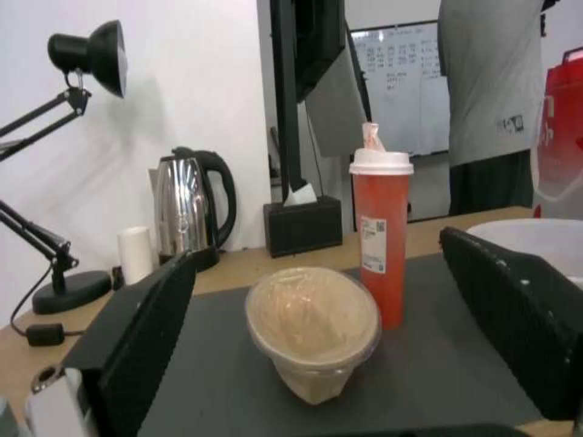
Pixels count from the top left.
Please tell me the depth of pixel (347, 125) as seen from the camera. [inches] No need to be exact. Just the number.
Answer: 74
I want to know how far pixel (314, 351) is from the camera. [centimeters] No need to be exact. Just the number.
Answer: 35
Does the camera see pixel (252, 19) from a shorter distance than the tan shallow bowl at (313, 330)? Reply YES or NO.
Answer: NO.
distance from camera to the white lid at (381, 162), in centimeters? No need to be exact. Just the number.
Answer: 38
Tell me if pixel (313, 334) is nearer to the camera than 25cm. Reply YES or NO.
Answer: NO.
